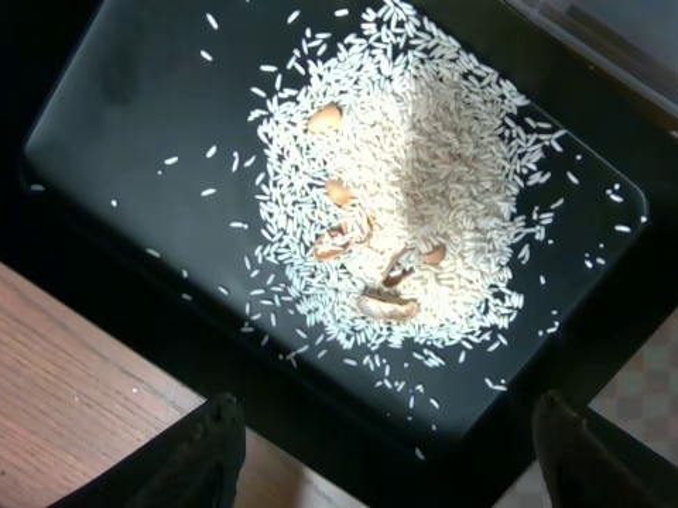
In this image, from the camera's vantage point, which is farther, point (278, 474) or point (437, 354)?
point (278, 474)

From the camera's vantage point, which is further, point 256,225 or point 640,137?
point 256,225

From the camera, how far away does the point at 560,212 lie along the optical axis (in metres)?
0.195

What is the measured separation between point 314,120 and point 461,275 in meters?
0.094

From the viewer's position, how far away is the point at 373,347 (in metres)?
0.218

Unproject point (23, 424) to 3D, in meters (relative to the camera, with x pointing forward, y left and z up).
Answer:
(0.255, 0.164, -0.089)

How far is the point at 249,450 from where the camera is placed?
0.241m

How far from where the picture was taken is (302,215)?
209mm

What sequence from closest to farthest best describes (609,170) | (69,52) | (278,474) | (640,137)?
1. (640,137)
2. (609,170)
3. (69,52)
4. (278,474)

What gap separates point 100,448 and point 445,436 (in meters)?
0.180

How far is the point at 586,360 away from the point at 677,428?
2.86 inches

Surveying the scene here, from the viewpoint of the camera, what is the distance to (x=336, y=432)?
21.6 cm

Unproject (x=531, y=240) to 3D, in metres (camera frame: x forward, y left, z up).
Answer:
(0.199, -0.087, 0.006)

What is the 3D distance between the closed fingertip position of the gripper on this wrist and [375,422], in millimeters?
141

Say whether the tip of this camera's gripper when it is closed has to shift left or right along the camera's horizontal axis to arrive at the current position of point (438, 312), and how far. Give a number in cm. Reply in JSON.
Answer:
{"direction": "right", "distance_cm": 3.8}

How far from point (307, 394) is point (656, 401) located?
0.169 meters

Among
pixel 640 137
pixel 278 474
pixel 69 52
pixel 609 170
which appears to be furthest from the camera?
pixel 278 474

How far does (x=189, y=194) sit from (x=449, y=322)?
5.24 inches

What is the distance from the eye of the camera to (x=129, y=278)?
0.222 meters

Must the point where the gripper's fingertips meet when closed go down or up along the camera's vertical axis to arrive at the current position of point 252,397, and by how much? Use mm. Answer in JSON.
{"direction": "down", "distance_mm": 28}

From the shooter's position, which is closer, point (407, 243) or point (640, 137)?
point (640, 137)

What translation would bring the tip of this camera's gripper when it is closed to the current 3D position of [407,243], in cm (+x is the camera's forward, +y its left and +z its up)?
(10.8, -2.2, 3.9)

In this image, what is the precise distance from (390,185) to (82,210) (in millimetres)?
144

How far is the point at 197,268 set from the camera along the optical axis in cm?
22.3

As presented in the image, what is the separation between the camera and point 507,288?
0.670 ft

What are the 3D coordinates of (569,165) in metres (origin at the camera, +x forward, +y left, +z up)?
(0.191, -0.101, 0.039)

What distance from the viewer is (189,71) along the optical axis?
0.206 metres
